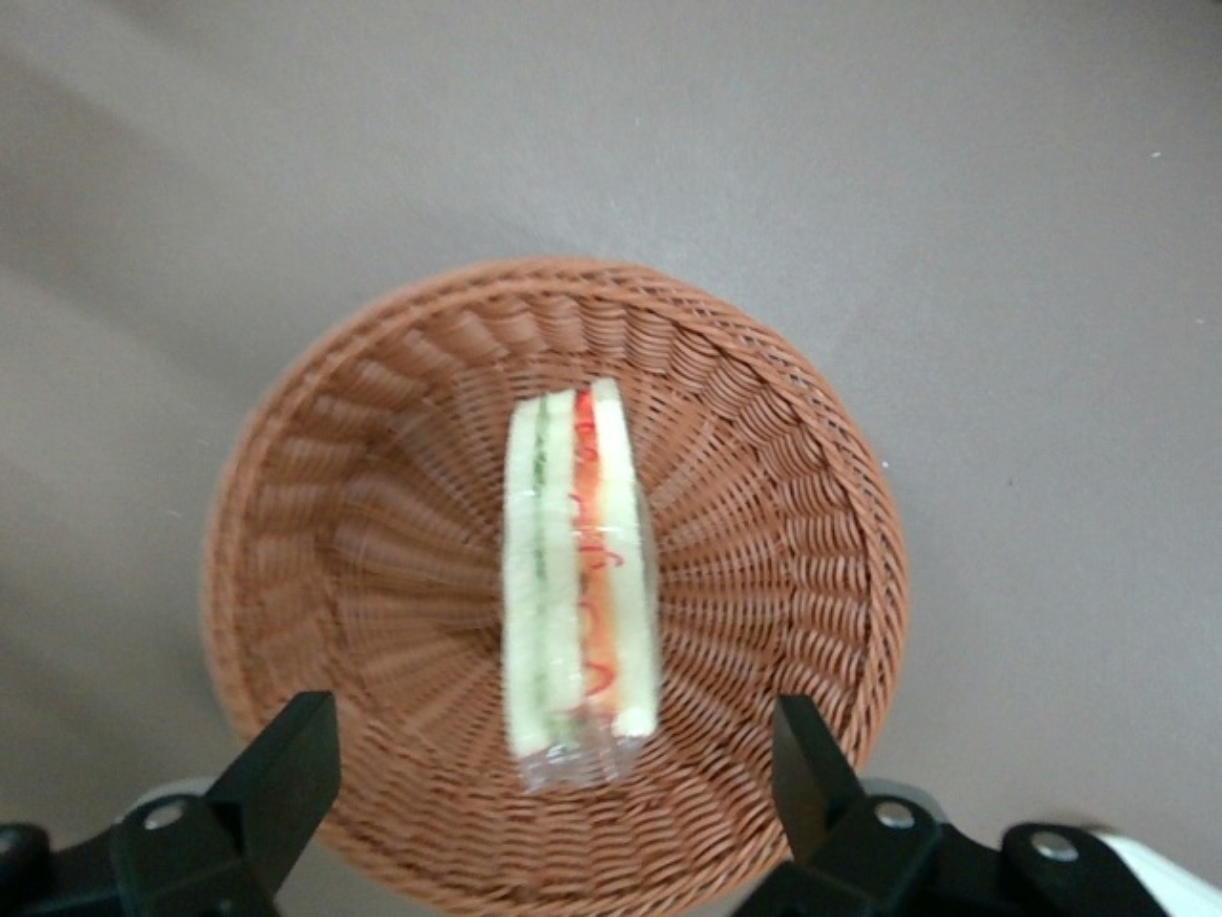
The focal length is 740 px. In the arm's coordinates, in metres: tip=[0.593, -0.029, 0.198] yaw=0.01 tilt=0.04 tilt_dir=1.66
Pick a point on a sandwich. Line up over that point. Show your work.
Sandwich: at (579, 554)
Going straight down, the gripper lands at: (579, 589)
Gap right in the image ≈ 0.000 m
Gap up in the image ≈ 0.010 m
Image right, in the arm's axes = (cos(yaw), sin(yaw)) = (cos(0.01), sin(0.01)) = (1.000, 0.010)
Image up, in the arm's axes = (-sin(yaw), cos(yaw)) = (-0.010, 1.000)
Move = gap right × image right + gap up × image up = 0.000 × (1.000, 0.010) + 0.010 × (-0.010, 1.000) = (0.000, 0.010) m
Goal = tip + move = (0.593, -0.029) + (0.000, 0.010) = (0.593, -0.019) m
Distance to move = √(0.000² + 0.010²) = 0.010 m
Lined up before the move (within 0.02 m)? 0.010 < 0.02, so yes
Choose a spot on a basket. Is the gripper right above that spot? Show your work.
Basket: at (783, 440)
Going straight down, the gripper lands at: (579, 589)
Gap right in the image ≈ 0.084 m
Gap up in the image ≈ 0.044 m
Image right, in the arm's axes = (cos(yaw), sin(yaw)) = (cos(0.01), sin(0.01)) = (1.000, 0.010)
Image up, in the arm's axes = (-sin(yaw), cos(yaw)) = (-0.010, 1.000)
Move = gap right × image right + gap up × image up = 0.084 × (1.000, 0.010) + 0.044 × (-0.010, 1.000) = (0.084, 0.045) m
Goal = tip + move = (0.593, -0.029) + (0.084, 0.045) = (0.677, 0.016) m
Distance to move = √(0.084² + 0.045²) = 0.095 m
Lined up (within 0.02 m)? 0.095 ≥ 0.02, so no
